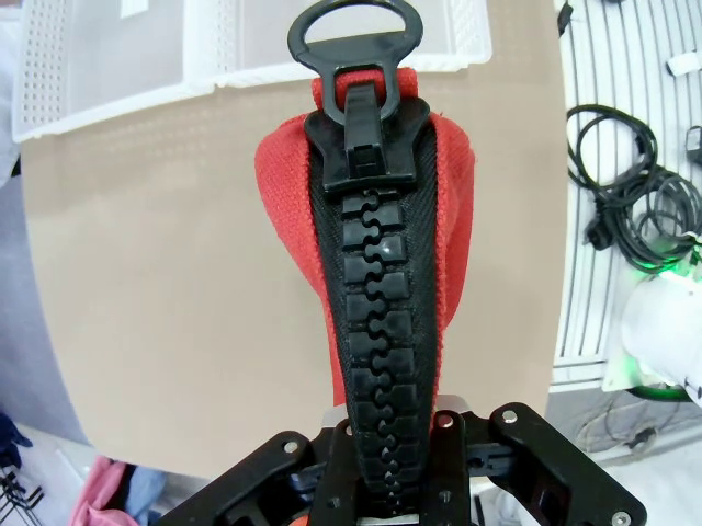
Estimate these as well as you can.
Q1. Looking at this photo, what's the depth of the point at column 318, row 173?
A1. Estimated at 94 millimeters.

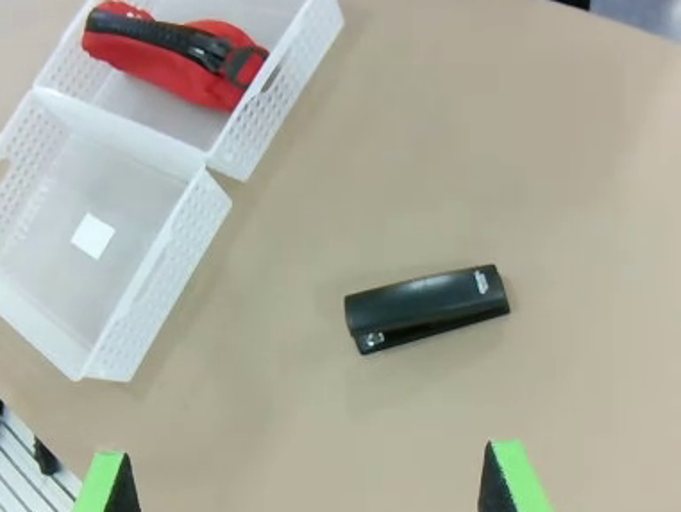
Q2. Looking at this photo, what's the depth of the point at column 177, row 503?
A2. Estimated at 505 millimeters.

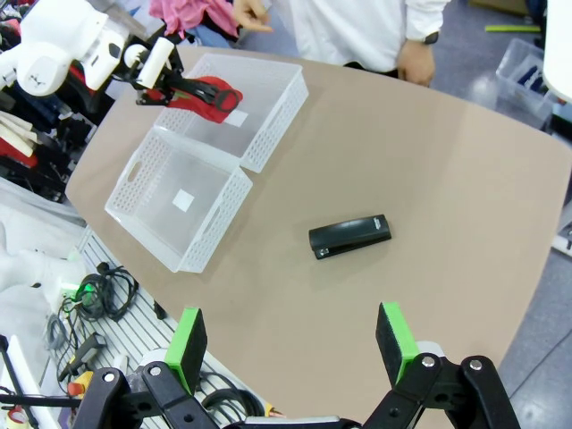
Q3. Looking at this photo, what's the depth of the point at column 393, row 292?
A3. Estimated at 439 millimeters.

